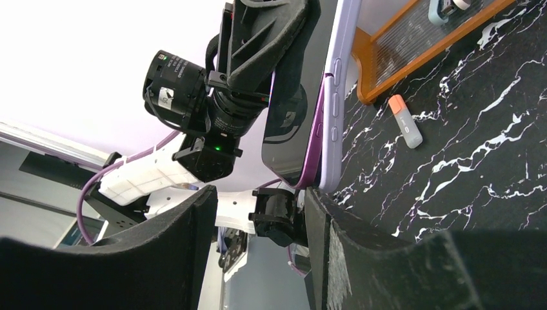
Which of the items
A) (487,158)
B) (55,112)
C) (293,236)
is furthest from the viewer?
(55,112)

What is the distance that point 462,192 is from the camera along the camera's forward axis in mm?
319

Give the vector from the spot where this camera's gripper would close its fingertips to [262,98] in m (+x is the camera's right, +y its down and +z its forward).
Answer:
(-0.002, -0.064, 0.072)

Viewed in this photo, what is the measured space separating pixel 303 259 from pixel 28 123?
73.0 cm

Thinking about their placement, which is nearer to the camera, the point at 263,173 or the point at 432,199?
the point at 432,199

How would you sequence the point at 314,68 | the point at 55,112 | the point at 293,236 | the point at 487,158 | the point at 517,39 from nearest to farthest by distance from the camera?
the point at 314,68 → the point at 487,158 → the point at 517,39 → the point at 293,236 → the point at 55,112

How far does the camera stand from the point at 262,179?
81.6 centimetres

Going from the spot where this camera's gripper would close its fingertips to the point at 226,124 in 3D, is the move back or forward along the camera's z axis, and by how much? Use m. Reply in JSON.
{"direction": "forward", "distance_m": 0.151}

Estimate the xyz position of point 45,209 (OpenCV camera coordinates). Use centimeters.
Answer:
(-220.9, 49.9, 267.2)

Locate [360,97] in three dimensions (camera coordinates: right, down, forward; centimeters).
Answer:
(16.6, -11.7, 53.9)

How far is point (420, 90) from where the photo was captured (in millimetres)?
447

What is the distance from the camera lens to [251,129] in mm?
727

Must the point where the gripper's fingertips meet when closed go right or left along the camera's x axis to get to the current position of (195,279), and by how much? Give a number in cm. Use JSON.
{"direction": "left", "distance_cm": 2.2}

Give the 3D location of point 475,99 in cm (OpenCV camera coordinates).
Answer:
(25.5, -7.4, 35.0)

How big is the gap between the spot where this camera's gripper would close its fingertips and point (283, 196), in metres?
0.34

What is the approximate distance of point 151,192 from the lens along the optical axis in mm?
474

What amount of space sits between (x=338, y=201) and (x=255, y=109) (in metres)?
0.32

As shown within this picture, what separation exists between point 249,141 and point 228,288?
1.597ft

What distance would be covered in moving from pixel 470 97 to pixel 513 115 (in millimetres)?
65

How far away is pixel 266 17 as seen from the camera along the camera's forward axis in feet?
0.64

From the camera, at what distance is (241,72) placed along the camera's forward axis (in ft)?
0.63

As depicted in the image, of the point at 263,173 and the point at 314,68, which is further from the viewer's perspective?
the point at 263,173

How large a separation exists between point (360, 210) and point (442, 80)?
235mm

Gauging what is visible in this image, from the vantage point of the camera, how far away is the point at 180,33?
59.8cm

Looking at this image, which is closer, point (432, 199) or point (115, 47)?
point (432, 199)

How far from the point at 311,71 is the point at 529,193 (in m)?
0.26

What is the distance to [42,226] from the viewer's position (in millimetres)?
2590
